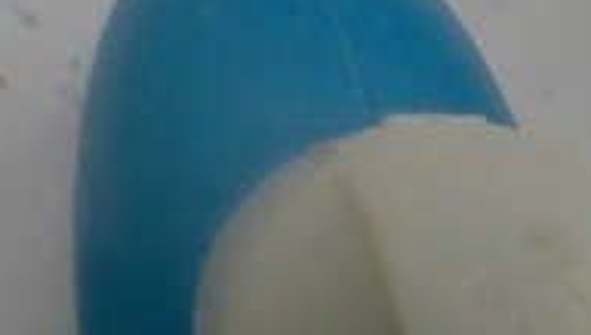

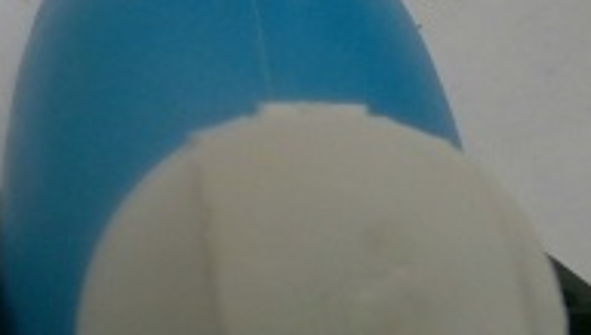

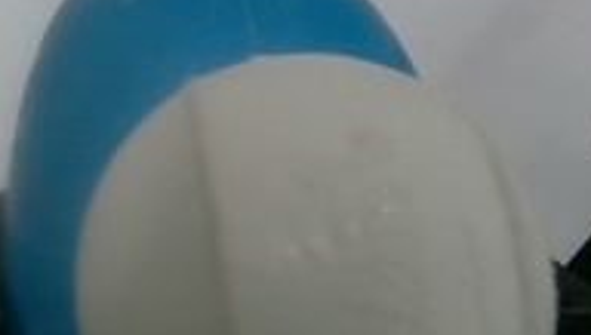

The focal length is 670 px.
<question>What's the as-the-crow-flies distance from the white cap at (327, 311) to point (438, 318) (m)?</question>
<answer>0.009 metres.</answer>
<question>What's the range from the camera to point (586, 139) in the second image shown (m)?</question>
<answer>0.267 metres.</answer>
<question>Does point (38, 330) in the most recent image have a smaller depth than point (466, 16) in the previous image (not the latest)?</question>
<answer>Yes.</answer>
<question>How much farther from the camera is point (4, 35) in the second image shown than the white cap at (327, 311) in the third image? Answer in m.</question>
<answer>0.156 metres.</answer>
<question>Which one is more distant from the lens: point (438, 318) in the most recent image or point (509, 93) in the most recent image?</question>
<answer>Point (509, 93) in the most recent image.</answer>
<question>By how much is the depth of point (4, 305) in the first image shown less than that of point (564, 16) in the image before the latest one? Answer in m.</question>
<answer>0.058 metres.</answer>
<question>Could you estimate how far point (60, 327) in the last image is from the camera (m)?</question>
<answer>0.071 metres.</answer>
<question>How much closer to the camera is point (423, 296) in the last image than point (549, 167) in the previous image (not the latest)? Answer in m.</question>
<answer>0.206 metres.</answer>
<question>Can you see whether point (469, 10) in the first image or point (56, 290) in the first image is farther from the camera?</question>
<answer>Point (469, 10) in the first image.</answer>
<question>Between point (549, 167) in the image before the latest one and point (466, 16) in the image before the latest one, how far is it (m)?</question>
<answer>0.062 metres.</answer>
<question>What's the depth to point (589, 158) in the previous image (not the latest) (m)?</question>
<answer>0.267 metres.</answer>
